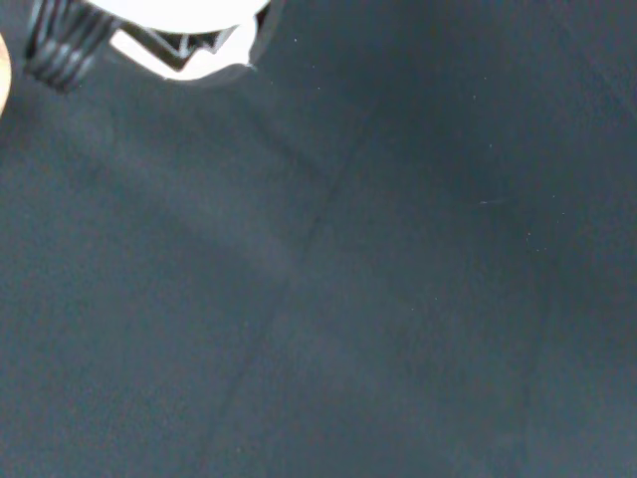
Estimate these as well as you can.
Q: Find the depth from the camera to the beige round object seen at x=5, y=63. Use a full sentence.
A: The beige round object seen at x=5, y=63 is at a depth of 0.257 m.
